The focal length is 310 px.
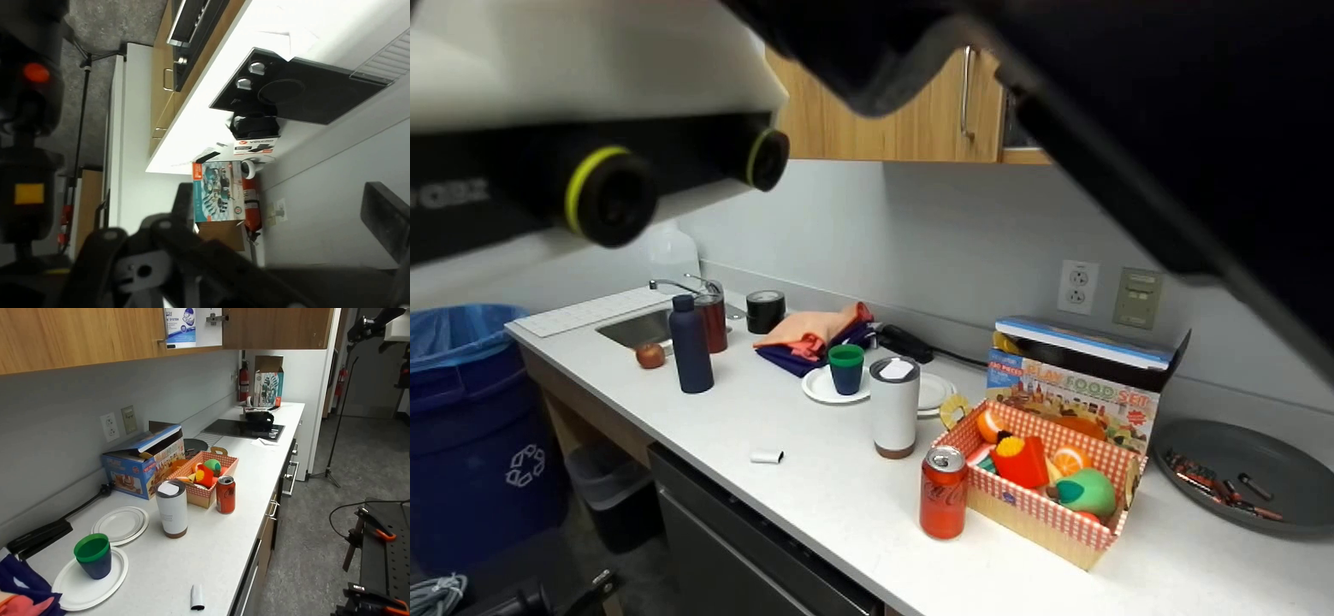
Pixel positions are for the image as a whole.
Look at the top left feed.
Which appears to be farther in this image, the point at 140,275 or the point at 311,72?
the point at 311,72

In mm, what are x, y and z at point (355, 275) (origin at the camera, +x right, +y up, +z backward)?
(44, -36, -91)

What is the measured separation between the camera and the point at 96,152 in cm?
359.1

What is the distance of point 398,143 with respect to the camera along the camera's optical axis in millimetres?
1005

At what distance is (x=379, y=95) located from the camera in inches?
40.80

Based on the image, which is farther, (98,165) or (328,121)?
(98,165)

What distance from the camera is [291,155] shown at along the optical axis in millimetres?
1496

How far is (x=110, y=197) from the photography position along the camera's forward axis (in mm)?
1631

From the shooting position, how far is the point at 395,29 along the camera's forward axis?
2.412 feet

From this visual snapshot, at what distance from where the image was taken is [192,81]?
1028 mm

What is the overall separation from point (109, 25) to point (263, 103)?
1.388 meters

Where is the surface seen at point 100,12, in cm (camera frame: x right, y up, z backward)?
(-62.3, 84.1, -189.0)

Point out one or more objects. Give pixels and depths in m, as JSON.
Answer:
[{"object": "cooktop", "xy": [316, 90], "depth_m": 0.976}, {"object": "box", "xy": [218, 192], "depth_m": 1.505}]

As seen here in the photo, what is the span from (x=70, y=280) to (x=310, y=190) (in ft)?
4.548

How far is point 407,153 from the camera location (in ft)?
3.197

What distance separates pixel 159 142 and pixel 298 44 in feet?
2.550

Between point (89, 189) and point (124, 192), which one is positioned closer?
point (124, 192)

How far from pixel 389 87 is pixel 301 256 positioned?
814 millimetres
